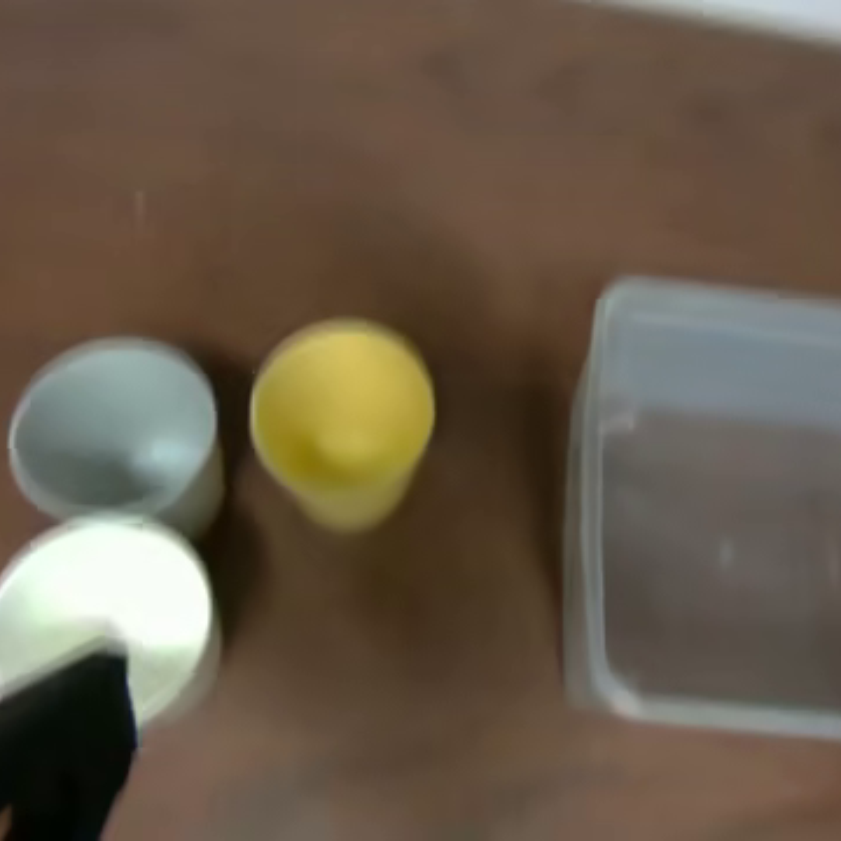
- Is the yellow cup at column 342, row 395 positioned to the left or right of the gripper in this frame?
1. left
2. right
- 1. left
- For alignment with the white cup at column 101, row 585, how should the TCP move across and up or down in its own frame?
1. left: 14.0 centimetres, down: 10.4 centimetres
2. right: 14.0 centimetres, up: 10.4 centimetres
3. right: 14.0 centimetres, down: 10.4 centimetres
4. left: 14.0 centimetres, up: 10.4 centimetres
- 1. left: 14.0 centimetres, down: 10.4 centimetres
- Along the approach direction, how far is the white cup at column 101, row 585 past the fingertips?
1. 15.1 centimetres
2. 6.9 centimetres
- 1. 15.1 centimetres
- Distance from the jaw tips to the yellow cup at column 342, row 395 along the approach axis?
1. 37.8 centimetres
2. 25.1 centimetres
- 2. 25.1 centimetres
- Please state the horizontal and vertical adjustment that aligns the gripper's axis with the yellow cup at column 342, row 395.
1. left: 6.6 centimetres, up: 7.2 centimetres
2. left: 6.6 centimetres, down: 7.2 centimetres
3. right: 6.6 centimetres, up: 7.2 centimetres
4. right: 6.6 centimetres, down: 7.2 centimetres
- 2. left: 6.6 centimetres, down: 7.2 centimetres
